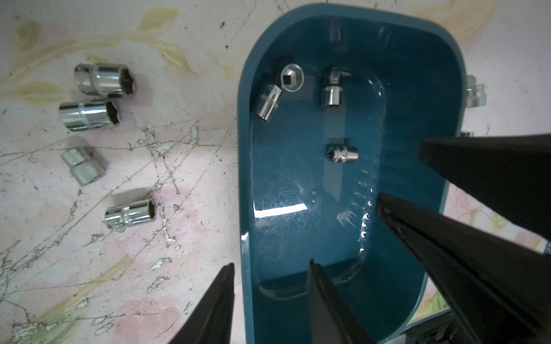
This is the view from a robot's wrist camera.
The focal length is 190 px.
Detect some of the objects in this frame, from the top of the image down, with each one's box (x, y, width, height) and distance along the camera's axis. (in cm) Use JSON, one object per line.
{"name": "blue plastic bin", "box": [238, 4, 227, 340], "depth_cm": 19.0}
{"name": "silver metal socket", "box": [73, 63, 63, 35], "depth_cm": 11.8}
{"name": "silver metal socket", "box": [280, 64, 24, 28], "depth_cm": 14.6}
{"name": "silver metal socket", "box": [252, 83, 30, 39], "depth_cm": 15.0}
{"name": "silver metal socket", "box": [321, 85, 22, 23], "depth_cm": 16.6}
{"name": "silver metal socket", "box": [59, 99, 60, 33], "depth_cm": 12.0}
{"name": "silver metal socket", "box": [326, 145, 33, 18], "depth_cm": 18.6}
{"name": "silver metal socket", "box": [61, 147, 44, 39], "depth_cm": 13.1}
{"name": "silver metal socket", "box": [104, 199, 52, 31], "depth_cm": 14.4}

